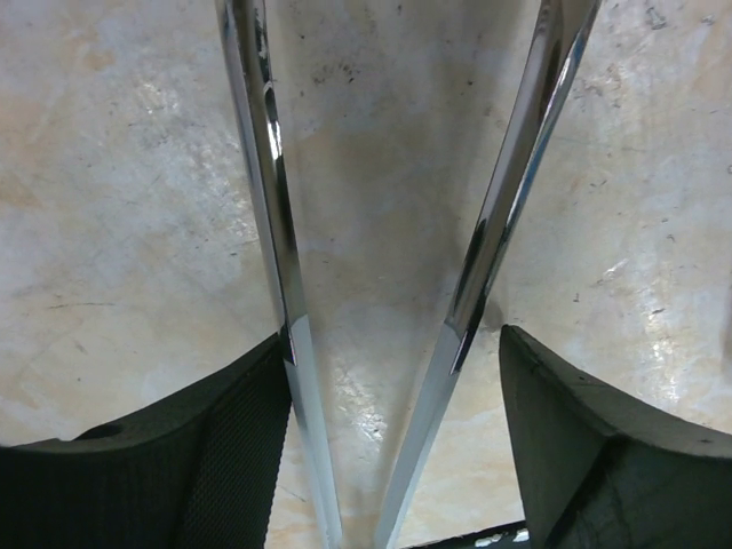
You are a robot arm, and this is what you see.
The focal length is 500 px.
Looking at pixel x=263, y=392 and pixel x=336, y=421, what sits nearer the lens is pixel x=263, y=392.
Between pixel x=416, y=32 and pixel x=682, y=381, the one that lies farther from the camera is pixel x=682, y=381.
From the viewpoint of this photo, pixel x=50, y=232 is 14 centimetres away.
The estimated depth of pixel x=519, y=199 from the camera is 13 centimetres.
